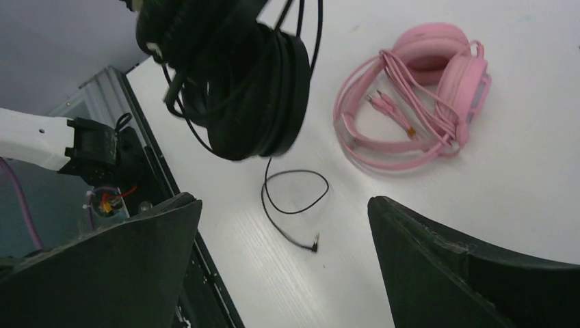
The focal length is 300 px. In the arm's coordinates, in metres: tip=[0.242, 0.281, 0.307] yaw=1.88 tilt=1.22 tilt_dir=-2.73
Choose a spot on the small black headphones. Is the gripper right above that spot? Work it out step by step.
Small black headphones: pixel (238, 61)
Going straight down, the gripper lands at: (342, 240)
Error right in the image ≈ -0.008 m
Error up in the image ≈ 0.052 m
Image right, in the arm's axes = (cos(yaw), sin(yaw)) = (cos(1.88), sin(1.88)) = (-0.304, 0.953)
Image up, in the arm's axes = (-sin(yaw), cos(yaw)) = (-0.953, -0.304)
Move = error right · image right + error up · image up = -0.008 · (-0.304, 0.953) + 0.052 · (-0.953, -0.304) = (-0.047, -0.023) m
Goal = tip + move = (0.242, 0.281) + (-0.047, -0.023) = (0.195, 0.258) m
Distance to move = √((-0.047)² + (-0.023)²) = 0.052 m
Lined up (within 0.02 m)? 0.052 ≥ 0.02, so no
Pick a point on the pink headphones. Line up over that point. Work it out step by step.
Pink headphones: pixel (429, 58)
Going straight down, the gripper lands at: (342, 240)
Error right in the image ≈ 0.138 m
Error up in the image ≈ 0.231 m
Image right, in the arm's axes = (cos(yaw), sin(yaw)) = (cos(1.88), sin(1.88)) = (-0.304, 0.953)
Image up, in the arm's axes = (-sin(yaw), cos(yaw)) = (-0.953, -0.304)
Move = error right · image right + error up · image up = 0.138 · (-0.304, 0.953) + 0.231 · (-0.953, -0.304) = (-0.262, 0.061) m
Goal = tip + move = (0.242, 0.281) + (-0.262, 0.061) = (-0.020, 0.342) m
Distance to move = √((-0.262)² + 0.061²) = 0.269 m
Already lined up (within 0.02 m)? 0.269 ≥ 0.02, so no
